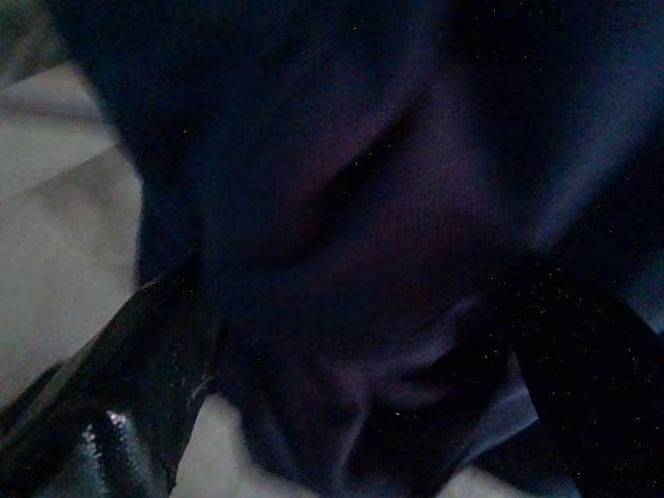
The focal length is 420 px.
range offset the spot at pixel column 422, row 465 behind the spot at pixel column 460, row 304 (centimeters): 2.0
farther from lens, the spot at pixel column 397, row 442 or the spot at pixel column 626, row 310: spot at pixel column 397, row 442
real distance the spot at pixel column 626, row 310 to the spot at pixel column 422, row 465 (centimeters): 6.3
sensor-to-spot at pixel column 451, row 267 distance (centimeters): 7.7
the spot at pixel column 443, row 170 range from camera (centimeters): 6.7
